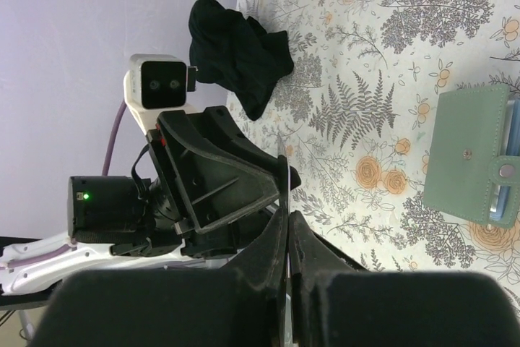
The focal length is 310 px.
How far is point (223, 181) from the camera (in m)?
0.224
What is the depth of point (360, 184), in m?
0.387
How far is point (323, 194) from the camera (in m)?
0.446
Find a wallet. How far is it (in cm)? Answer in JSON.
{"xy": [471, 168], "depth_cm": 24.3}
